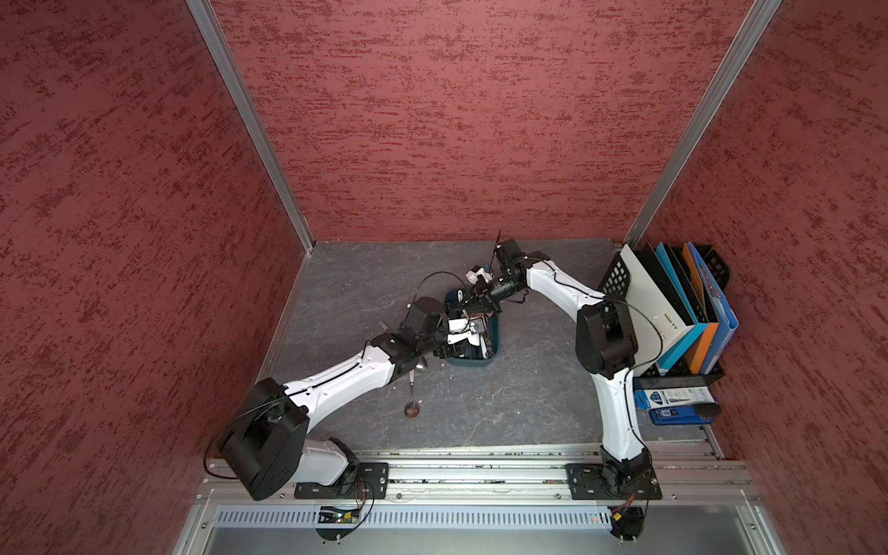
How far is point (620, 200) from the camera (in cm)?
112.7
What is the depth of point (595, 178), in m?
1.055
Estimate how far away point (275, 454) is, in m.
0.414
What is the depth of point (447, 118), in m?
0.899
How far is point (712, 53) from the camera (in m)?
0.794
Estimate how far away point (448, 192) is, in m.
1.091
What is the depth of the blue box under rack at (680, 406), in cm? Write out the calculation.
Actual size ≈ 9.0 cm
Edge pixels: (679, 388), (681, 425)
Apparent size = sqrt((681 - 679)^2 + (425 - 388)^2) = 37 px
Focal length ≈ 330 px
Depth = focal length * actual size / apparent size = 330 * 9.0 / 37 = 80.3 cm
